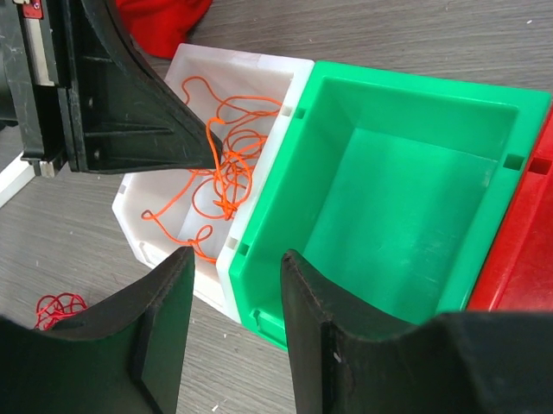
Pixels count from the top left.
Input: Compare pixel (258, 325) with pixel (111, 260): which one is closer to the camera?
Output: pixel (258, 325)
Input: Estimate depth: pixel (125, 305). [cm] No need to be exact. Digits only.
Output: 8
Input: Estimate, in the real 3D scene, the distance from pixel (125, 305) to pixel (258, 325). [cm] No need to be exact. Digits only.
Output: 18
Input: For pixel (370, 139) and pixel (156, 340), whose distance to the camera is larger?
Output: pixel (370, 139)
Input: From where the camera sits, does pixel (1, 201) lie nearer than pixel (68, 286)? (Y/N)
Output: N
